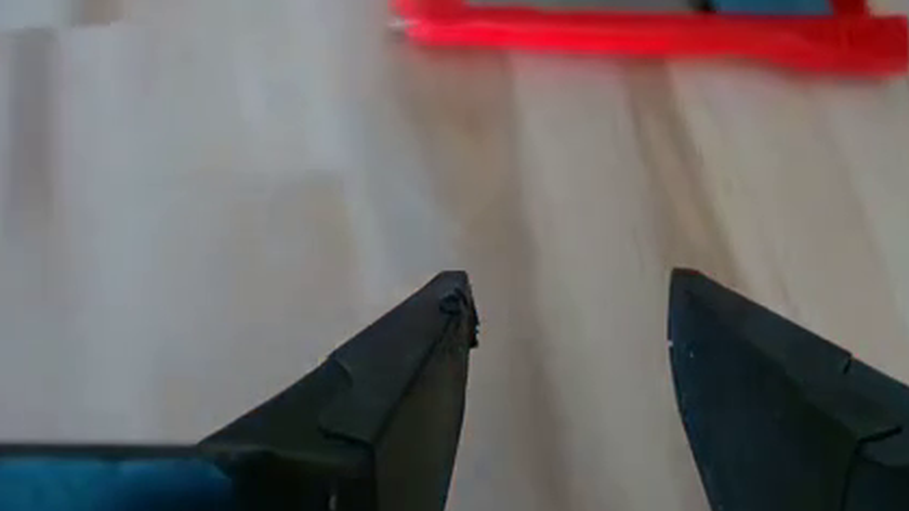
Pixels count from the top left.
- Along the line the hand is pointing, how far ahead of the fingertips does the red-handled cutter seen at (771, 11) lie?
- 3.7 in more.
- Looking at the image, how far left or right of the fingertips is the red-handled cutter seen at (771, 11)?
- 2.3 in to the right.
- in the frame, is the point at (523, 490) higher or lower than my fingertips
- In the frame, the point at (523, 490) appears lower than the fingertips.
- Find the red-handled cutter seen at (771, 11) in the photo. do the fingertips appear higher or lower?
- The fingertips are lower in the photo.
